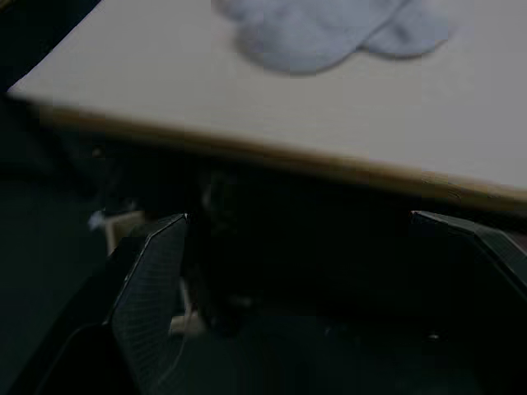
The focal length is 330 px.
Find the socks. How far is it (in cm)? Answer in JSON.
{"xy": [329, 30], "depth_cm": 24.7}
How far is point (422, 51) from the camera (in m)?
0.242
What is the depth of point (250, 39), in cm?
25.3
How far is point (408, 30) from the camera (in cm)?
25.0
